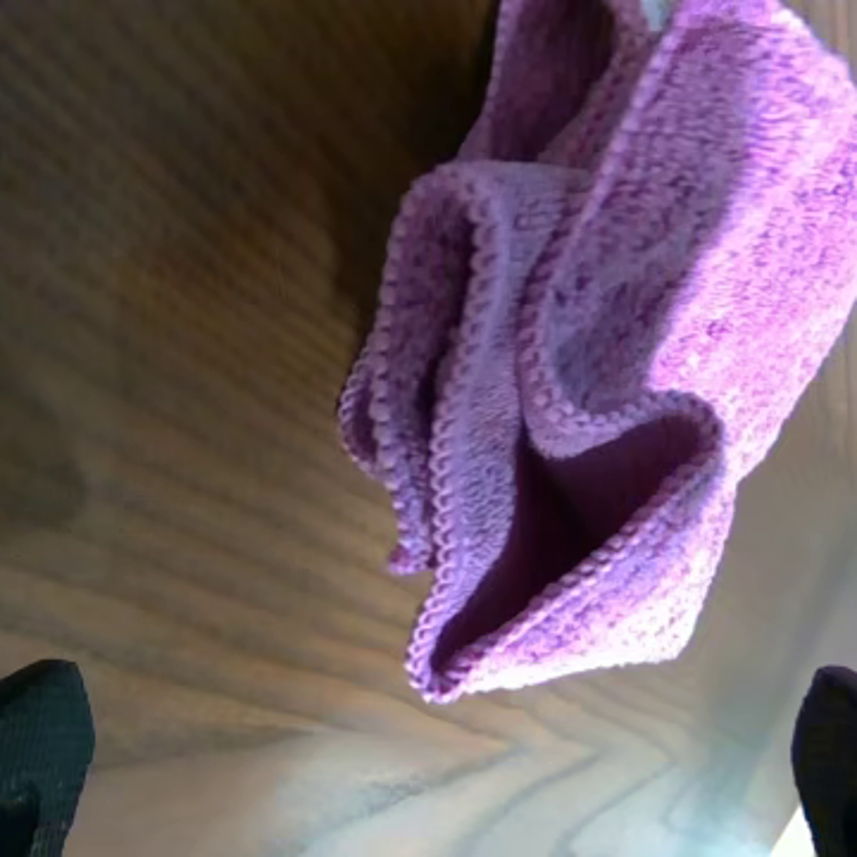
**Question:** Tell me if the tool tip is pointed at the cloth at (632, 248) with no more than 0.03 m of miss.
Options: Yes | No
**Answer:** No

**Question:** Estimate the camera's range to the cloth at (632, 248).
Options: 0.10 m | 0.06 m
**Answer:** 0.10 m

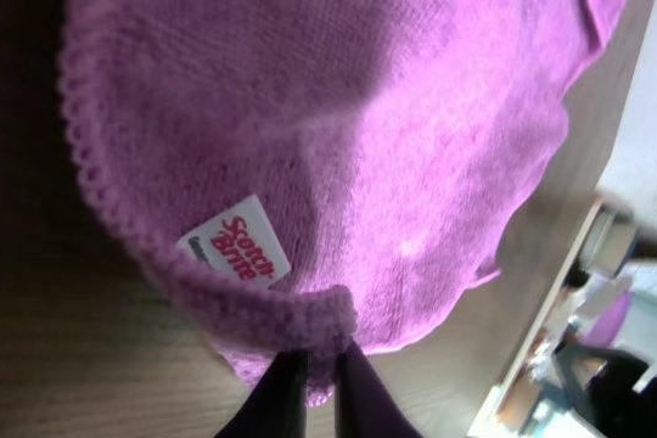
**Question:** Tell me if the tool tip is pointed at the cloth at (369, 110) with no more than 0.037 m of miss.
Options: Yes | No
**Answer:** No

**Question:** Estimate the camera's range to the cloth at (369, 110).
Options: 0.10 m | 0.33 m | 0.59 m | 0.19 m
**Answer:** 0.10 m

